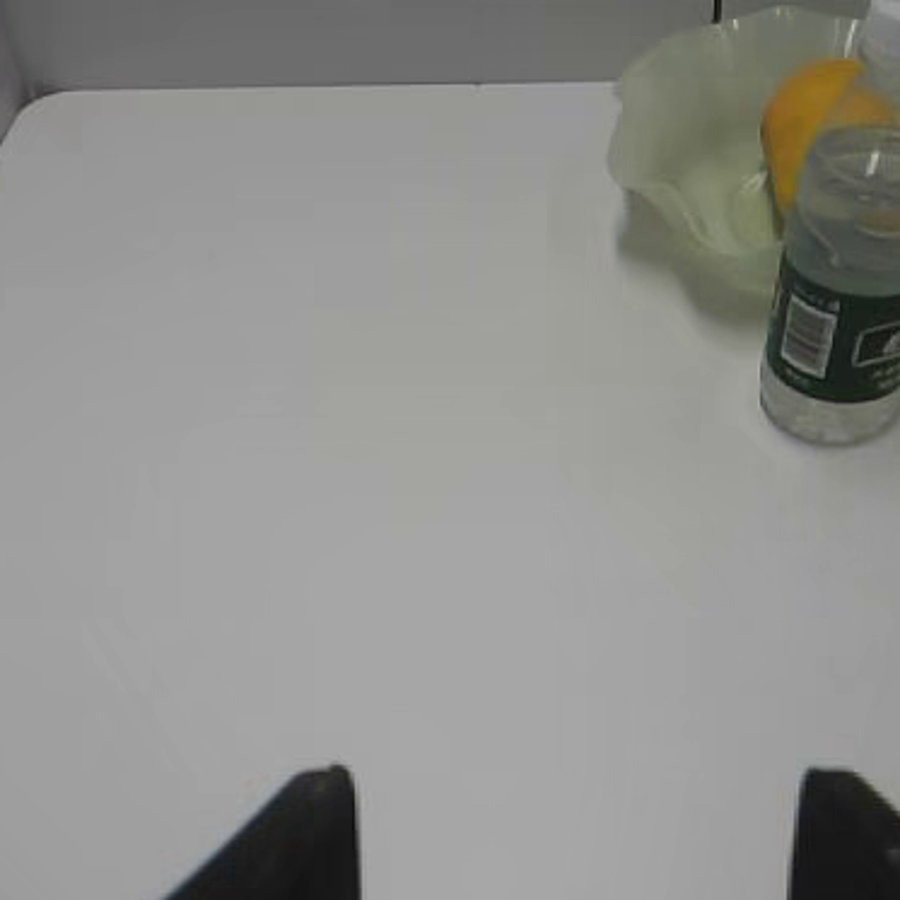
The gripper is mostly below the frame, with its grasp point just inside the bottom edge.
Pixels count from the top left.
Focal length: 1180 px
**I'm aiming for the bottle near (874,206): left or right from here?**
right

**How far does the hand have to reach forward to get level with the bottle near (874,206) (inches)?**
12.7 inches

